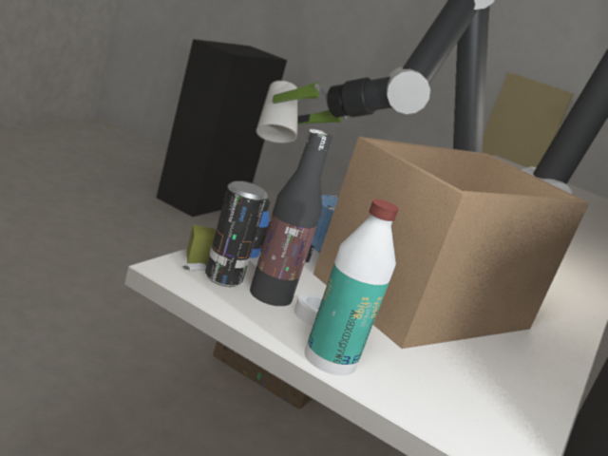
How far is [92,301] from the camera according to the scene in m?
2.35

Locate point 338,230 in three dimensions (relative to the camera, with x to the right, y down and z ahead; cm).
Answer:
(5.0, 0.3, 97.5)

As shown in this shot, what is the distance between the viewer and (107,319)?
2276 millimetres

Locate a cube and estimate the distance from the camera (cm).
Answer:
(199, 244), 91.9 cm

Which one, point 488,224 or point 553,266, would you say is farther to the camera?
point 553,266

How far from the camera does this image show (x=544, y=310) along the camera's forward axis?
1168 millimetres

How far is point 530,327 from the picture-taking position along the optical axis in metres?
1.07

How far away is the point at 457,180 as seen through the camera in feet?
3.61

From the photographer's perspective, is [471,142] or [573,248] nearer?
[471,142]

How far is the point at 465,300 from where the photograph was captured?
0.92 meters

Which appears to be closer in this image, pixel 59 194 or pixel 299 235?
pixel 299 235

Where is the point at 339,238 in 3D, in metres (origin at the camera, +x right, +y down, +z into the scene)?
(0.051, 0.016, 0.973)

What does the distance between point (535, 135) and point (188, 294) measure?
2.94m

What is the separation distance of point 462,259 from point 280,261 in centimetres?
23.3

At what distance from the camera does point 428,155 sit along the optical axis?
40.61 inches

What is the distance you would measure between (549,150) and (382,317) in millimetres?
440

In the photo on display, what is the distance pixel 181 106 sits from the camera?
128.29 inches

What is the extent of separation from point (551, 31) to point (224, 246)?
9.908ft
